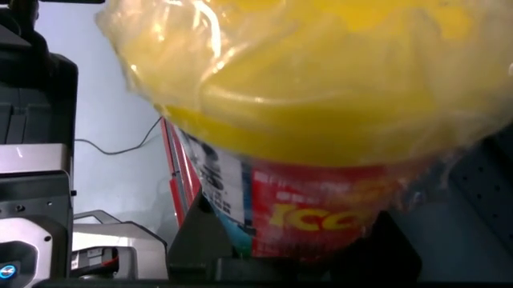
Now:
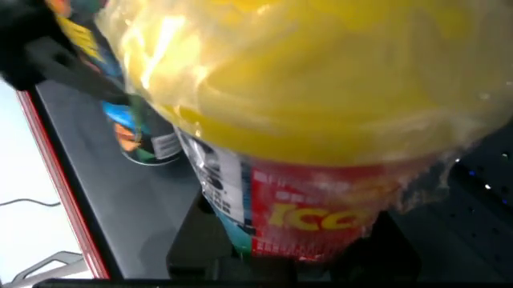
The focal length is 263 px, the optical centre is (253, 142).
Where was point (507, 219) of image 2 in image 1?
out of view
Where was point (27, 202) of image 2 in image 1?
[90, 144]
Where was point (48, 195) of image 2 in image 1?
[108, 144]
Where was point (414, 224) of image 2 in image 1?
[469, 230]
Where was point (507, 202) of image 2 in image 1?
out of view
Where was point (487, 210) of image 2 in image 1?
out of view
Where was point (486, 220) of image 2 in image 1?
out of view
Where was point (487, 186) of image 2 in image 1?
out of view
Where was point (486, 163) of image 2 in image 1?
out of view
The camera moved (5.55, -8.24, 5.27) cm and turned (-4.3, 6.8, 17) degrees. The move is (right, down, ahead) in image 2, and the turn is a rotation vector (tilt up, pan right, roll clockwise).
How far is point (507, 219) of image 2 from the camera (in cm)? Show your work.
In image 1: out of view, so can't triangulate
Estimated depth: about 23.3 cm
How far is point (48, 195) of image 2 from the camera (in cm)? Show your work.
In image 1: (108, 144)
Lens distortion: small
Without the rotation = (108, 144) rotated by (4.3, -6.8, -17) degrees = (70, 174)
Shift in x = 70 - 48 = 22 px
Pixels from centre = 70 - 253 = -183 px
Depth = (focal length * move right - pixels from centre * move ahead) / shift = (263 * 5.55 - (-183) * 5.27) / 22 = (1459.65 - (-964.41)) / 22 = 2424.06 / 22 = 110.2 cm
